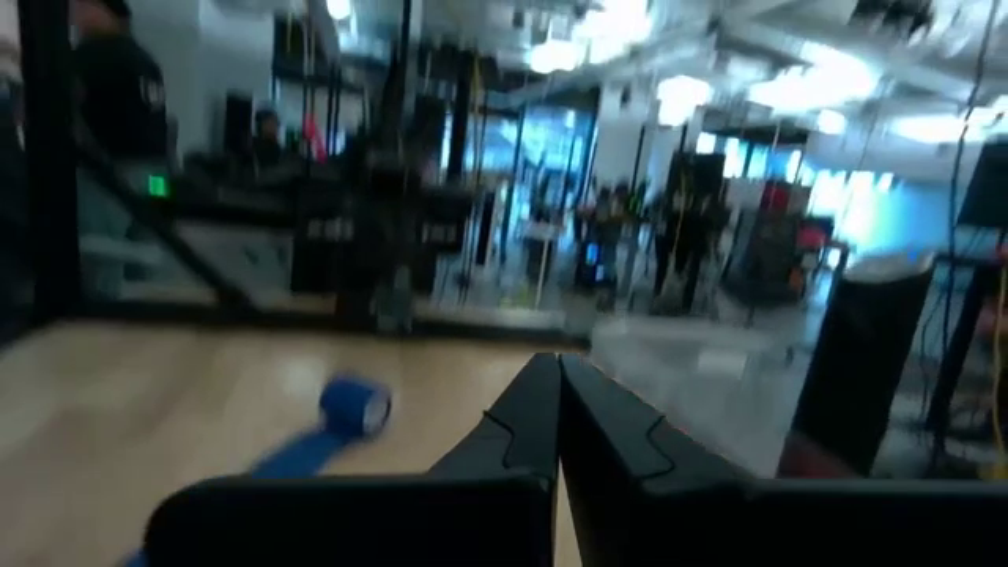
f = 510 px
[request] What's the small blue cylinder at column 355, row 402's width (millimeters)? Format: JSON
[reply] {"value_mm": 67}
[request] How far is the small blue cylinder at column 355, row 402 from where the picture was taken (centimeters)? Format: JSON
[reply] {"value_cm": 45.5}
